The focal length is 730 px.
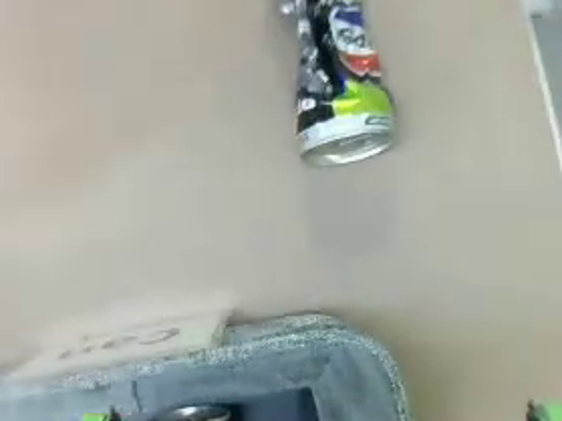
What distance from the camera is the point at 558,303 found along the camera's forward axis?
407mm

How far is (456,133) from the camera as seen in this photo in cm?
42.2

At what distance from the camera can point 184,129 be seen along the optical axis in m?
0.430

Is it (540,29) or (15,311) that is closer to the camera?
(15,311)

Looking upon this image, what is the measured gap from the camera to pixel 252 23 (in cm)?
43.6

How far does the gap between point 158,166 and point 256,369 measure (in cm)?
13.2

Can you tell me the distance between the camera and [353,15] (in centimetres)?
40.7

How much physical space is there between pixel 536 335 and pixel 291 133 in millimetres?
187

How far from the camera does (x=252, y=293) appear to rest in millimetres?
417

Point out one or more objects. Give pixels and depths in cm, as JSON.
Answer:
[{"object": "dark can", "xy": [329, 57], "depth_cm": 38.6}]

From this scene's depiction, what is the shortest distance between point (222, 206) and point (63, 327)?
0.120 meters

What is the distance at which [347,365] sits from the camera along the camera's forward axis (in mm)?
380

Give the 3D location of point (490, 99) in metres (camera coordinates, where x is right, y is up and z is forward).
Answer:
(0.125, 0.067, 0.423)

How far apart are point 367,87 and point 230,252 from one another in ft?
0.405

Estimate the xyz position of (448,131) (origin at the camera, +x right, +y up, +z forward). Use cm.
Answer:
(9.8, 4.7, 42.2)

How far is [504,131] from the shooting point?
0.421m

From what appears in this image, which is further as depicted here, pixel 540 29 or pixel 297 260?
pixel 540 29
